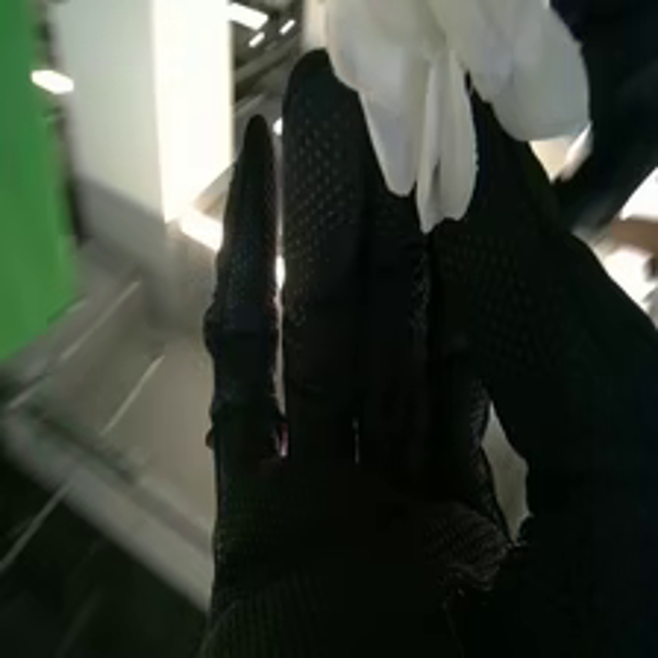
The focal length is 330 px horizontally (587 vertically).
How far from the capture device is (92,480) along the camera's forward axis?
6.876ft

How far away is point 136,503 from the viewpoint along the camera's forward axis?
204.1 cm

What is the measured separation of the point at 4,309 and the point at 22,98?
0.377m

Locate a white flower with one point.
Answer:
(445,107)

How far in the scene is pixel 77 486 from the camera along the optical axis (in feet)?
6.909

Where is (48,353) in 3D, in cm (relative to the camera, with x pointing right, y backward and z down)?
(-196.4, -227.6, 10.7)

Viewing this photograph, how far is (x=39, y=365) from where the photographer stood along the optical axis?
2.242 meters

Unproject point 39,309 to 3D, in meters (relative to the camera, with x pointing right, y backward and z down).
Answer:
(-1.001, -1.125, -0.032)

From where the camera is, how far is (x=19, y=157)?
979 mm

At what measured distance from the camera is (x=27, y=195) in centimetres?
101.8

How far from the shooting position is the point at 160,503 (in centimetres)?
202.1

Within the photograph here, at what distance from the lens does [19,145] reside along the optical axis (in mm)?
973
